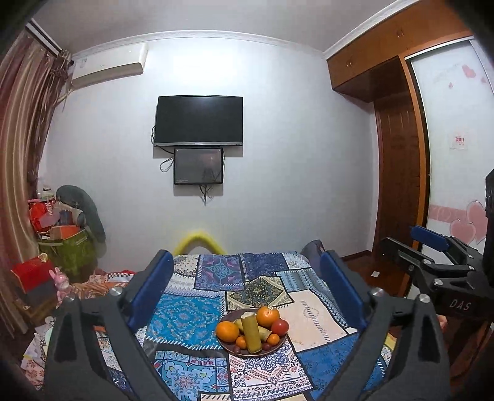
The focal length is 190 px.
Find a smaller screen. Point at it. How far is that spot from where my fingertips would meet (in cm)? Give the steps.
Where the fingertips would meet: at (247, 248), depth: about 13.1 cm
Smaller screen: at (198, 166), depth: about 143.3 cm
Ahead = object depth - fingertip depth = 143.3 - 13.1 = 130.2 cm
Right of the fingertips: about -38.5 cm
Down from the fingertips: about -28.8 cm
Distance = sqrt(ahead^2 + right^2 + down^2) = sqrt(130.2^2 + (-38.5)^2 + (-28.8)^2) = 138.8 cm
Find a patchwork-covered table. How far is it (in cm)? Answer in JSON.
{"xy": [185, 321], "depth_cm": 45.6}
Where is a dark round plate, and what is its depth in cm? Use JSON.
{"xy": [233, 317], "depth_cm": 49.1}
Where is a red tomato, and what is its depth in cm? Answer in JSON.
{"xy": [280, 327], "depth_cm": 40.9}
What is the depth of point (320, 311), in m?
0.51
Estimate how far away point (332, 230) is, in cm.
190.2
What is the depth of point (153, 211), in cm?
144.1
